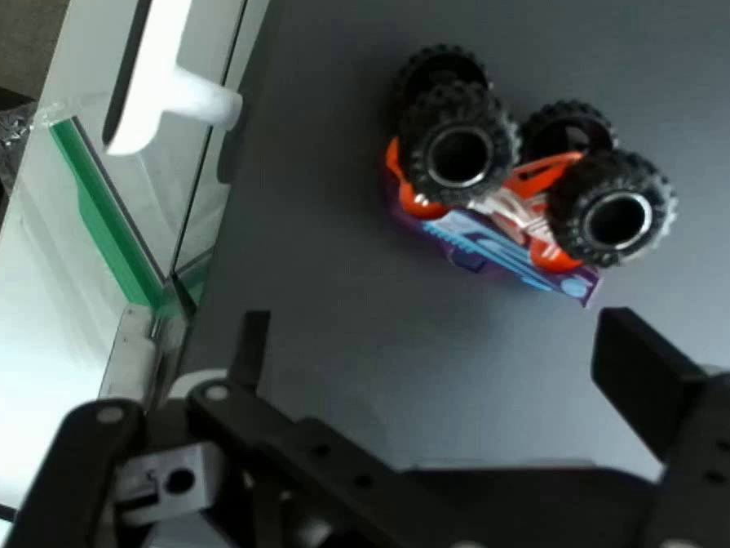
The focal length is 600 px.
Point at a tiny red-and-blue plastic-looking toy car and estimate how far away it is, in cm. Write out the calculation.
Position in the image: (541, 204)
Edges: (398, 129), (655, 243)
Size in pixels = √((655 - 398)² + (243 - 129)²) = 281 px
Actual size ≈ 6.5 cm
Depth = focal length × actual size / size in pixels = 600 × 6.5 / 281 = 13.9 cm
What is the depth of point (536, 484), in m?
0.092
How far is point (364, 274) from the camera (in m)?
0.180
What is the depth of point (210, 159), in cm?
34.4
